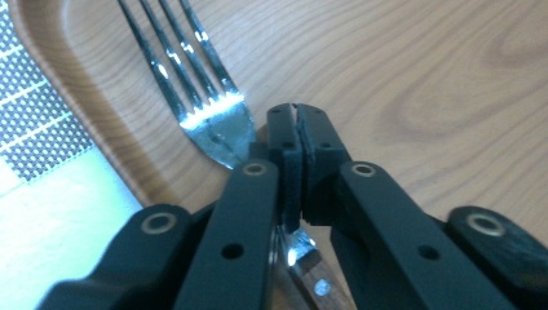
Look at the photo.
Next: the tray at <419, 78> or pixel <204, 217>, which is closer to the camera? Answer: pixel <204, 217>
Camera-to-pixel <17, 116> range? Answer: 9.1 cm
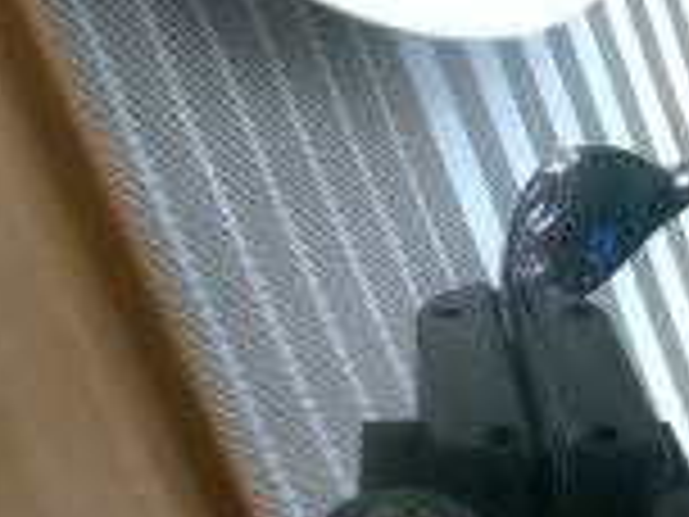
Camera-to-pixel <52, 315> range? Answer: 16.3 cm
